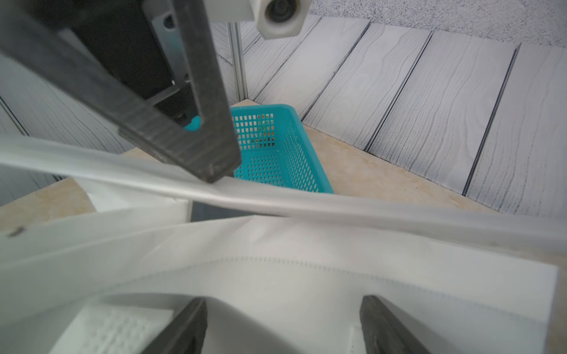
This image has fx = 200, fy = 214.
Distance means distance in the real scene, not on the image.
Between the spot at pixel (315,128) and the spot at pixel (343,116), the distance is 9.2 cm.
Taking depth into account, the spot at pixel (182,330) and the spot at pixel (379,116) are 50.3 cm apart.
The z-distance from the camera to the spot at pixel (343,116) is 50.8 cm.
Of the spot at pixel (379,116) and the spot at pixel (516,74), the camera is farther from the spot at pixel (379,116).
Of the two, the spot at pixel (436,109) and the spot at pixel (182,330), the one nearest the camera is the spot at pixel (182,330).
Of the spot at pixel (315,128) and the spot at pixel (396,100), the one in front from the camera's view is the spot at pixel (396,100).
